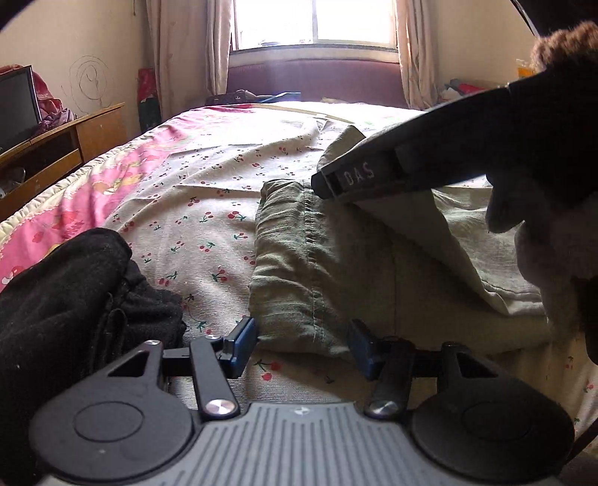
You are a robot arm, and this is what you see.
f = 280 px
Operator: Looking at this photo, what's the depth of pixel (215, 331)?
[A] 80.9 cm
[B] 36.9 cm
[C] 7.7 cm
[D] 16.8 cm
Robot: D
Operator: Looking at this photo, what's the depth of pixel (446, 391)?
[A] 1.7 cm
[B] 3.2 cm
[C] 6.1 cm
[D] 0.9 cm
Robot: C
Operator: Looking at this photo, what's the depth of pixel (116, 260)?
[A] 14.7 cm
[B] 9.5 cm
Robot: A
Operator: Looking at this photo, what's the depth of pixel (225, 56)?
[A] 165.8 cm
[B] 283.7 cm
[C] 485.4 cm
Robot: A
